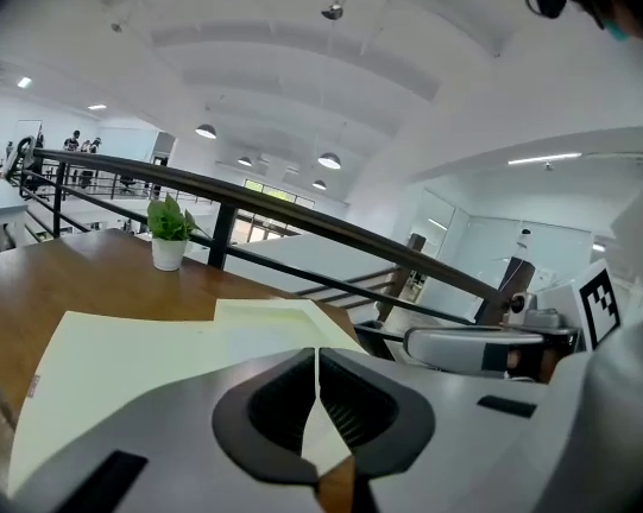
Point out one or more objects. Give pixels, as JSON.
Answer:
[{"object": "folder", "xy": [139, 342]}]

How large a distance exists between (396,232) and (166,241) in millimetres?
3218

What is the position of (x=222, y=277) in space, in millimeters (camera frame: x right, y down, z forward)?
(-306, 63, 511)

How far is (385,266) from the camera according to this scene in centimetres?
232.6

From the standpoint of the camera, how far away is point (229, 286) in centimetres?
47.7

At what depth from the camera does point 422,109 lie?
240.7 cm

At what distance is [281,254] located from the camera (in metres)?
1.931

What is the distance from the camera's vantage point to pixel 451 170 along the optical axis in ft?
6.086

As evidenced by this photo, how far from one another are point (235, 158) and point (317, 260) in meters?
5.147

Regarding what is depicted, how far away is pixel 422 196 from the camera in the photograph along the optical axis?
315.1 cm

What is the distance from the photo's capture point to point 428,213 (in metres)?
3.319

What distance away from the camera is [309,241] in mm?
2022

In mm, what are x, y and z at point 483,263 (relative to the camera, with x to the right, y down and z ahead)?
(3088, 97, 2782)

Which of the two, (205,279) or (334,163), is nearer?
(205,279)

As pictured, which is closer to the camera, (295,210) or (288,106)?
(295,210)

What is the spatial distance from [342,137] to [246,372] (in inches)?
190.14

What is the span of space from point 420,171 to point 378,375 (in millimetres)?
2965

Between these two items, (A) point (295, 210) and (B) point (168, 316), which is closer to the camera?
(B) point (168, 316)
